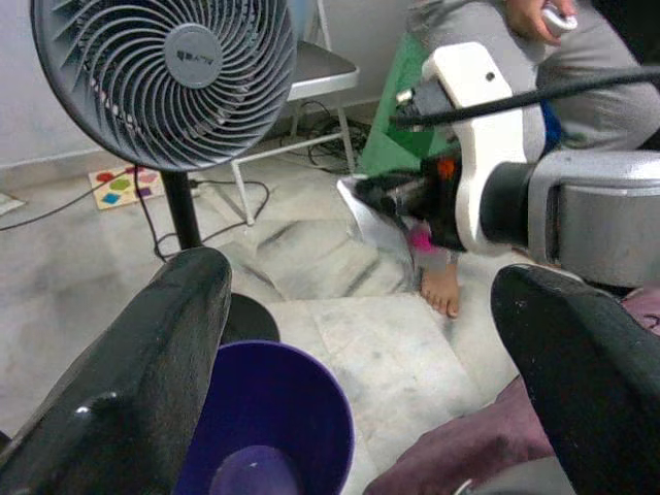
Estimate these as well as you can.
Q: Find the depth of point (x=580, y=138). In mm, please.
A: approx. 958 mm
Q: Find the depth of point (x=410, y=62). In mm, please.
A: approx. 1048 mm
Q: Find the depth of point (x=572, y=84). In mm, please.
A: approx. 165 mm
